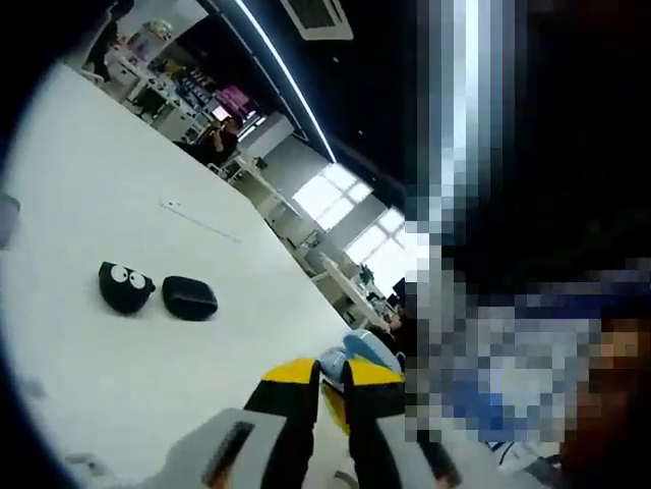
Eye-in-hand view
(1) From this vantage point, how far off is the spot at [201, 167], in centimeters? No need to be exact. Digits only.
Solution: 82
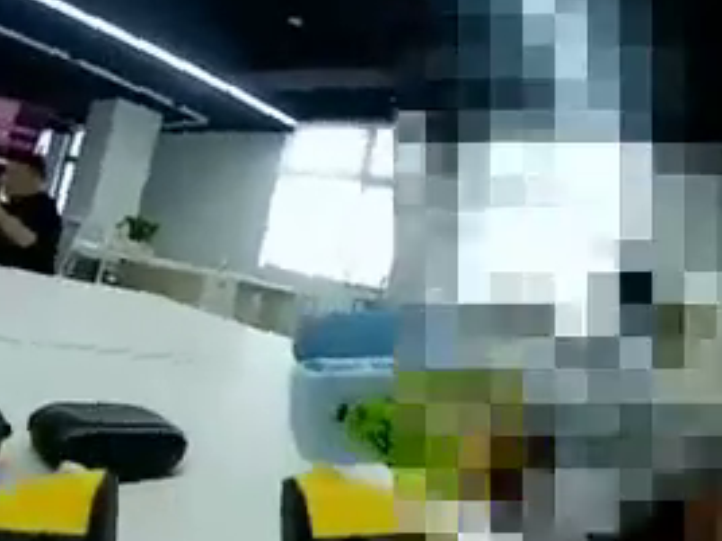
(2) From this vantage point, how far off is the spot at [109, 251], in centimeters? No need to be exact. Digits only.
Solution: 391
